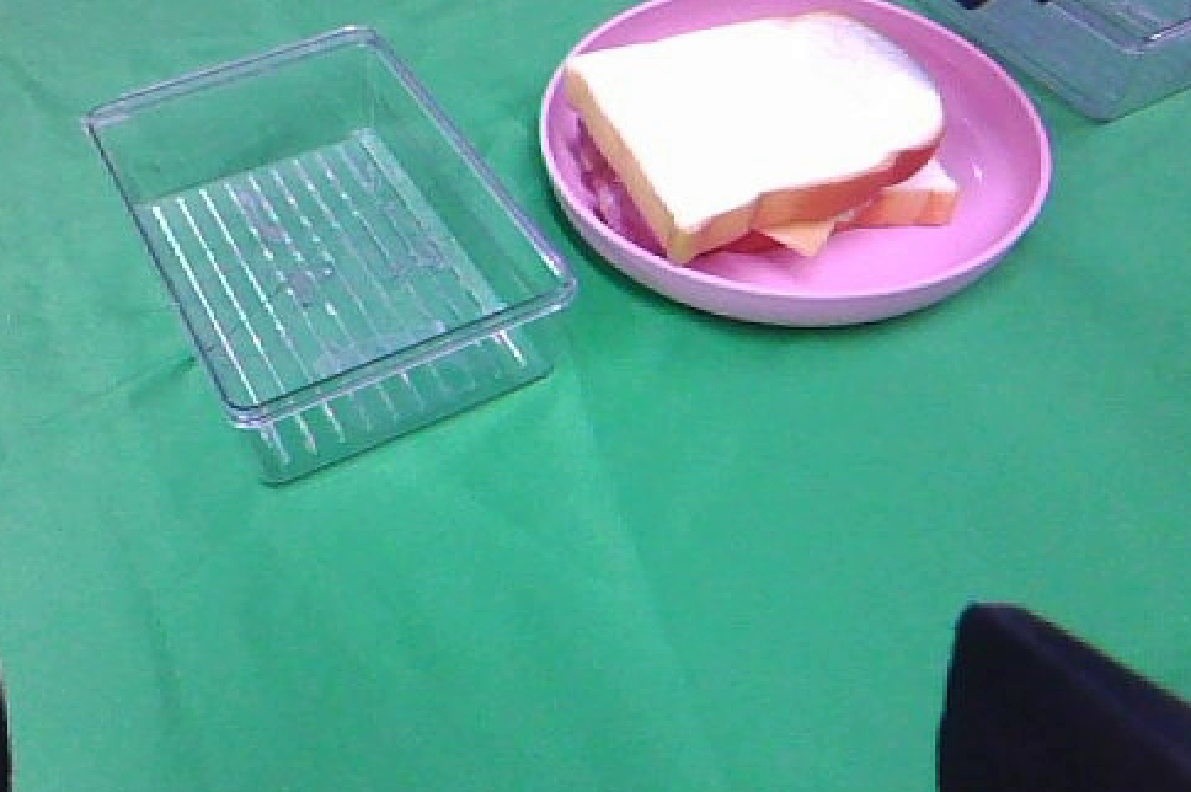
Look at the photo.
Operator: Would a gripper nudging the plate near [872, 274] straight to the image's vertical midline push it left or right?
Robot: left
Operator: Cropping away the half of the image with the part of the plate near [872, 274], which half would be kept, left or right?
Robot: left
